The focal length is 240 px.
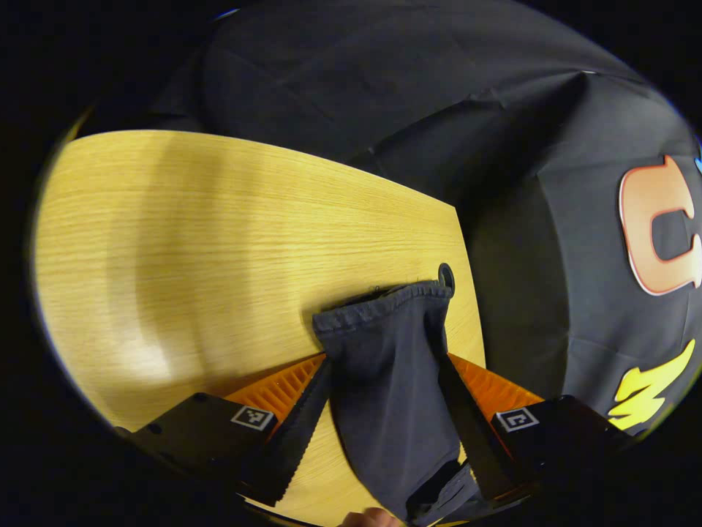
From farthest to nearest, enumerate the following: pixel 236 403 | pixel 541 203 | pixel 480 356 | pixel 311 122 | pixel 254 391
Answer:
pixel 311 122 > pixel 480 356 > pixel 541 203 > pixel 254 391 > pixel 236 403

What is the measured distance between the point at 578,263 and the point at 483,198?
0.235m

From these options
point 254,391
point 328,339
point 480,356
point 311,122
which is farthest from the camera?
point 311,122

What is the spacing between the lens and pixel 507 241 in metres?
0.356

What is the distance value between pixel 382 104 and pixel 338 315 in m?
0.539

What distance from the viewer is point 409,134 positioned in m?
0.462

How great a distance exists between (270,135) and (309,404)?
0.686 m

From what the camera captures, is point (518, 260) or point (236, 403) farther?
point (518, 260)

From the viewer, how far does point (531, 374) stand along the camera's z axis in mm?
323

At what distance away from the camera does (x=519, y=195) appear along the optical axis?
0.325 metres

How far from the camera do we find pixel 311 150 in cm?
57.9

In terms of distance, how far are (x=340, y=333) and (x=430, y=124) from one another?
522mm

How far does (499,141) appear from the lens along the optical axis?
34.6 cm

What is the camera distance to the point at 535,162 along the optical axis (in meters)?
0.292

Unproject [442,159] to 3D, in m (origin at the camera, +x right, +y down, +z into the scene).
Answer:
(0.194, -0.266, 0.446)

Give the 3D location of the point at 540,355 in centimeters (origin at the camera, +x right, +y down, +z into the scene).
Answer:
(35.8, 20.7, 31.0)

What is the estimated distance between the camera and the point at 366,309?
15.1 centimetres

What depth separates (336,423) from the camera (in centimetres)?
14.5

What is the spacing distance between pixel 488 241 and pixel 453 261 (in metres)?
0.107

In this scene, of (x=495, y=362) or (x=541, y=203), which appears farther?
(x=495, y=362)

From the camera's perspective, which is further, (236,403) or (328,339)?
(328,339)

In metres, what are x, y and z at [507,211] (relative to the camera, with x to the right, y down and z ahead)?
(0.280, -0.112, 0.346)

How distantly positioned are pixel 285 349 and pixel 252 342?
0.92 inches
